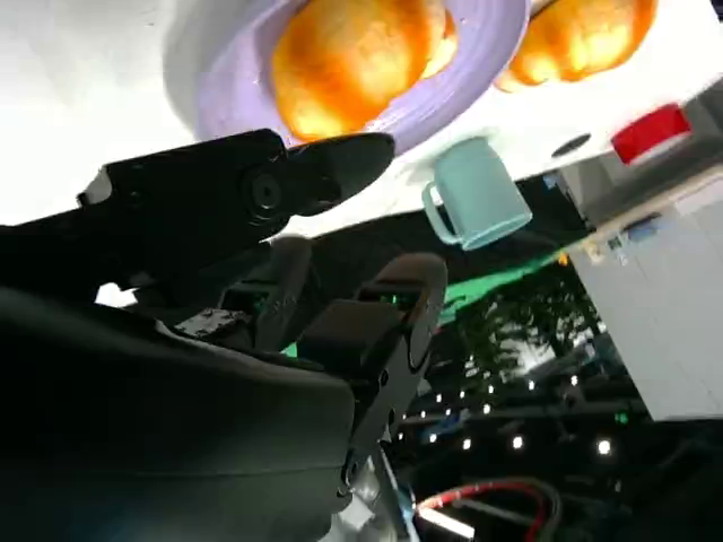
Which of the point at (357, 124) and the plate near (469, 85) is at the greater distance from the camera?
the plate near (469, 85)
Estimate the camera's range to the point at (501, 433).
around 419.3 centimeters
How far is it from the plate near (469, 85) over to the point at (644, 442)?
around 425.9 centimeters
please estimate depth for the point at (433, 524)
around 451.4 centimeters
